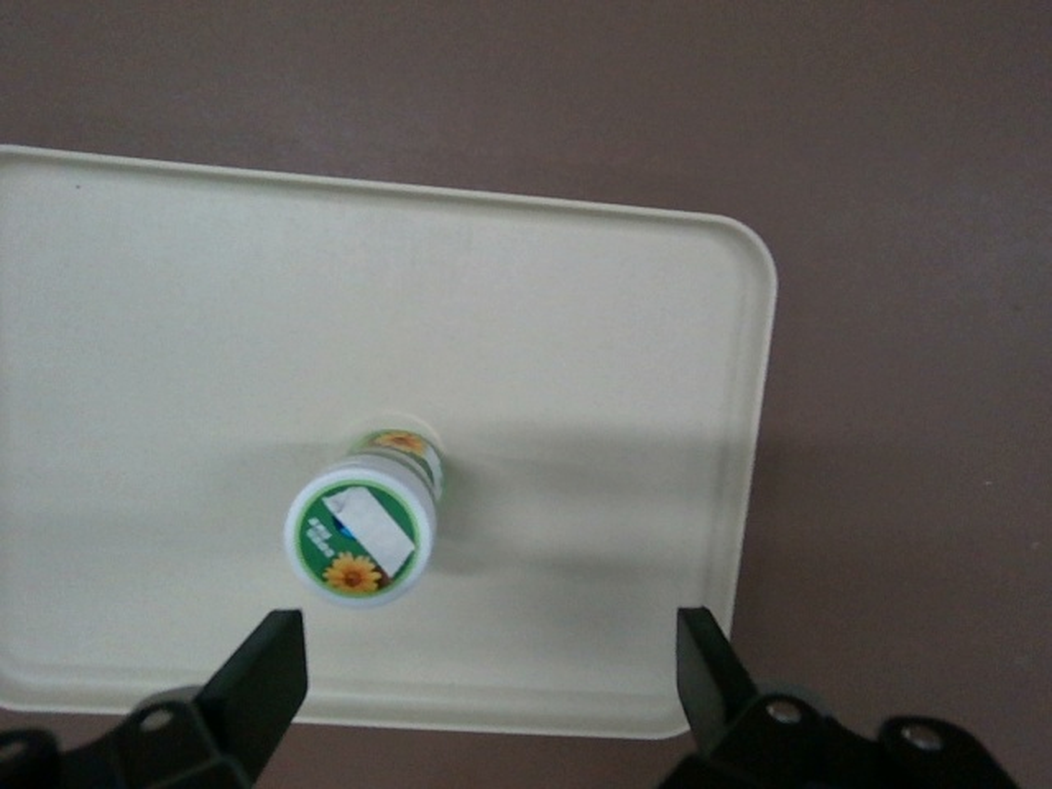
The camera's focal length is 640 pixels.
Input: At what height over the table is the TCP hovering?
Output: I'd estimate 0.165 m.
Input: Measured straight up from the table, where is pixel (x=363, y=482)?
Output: Its height is 0.083 m.
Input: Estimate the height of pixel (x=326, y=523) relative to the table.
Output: Its height is 0.083 m.
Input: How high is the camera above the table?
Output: The camera is at 0.312 m.
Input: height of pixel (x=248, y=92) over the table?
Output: Its height is 0.000 m.
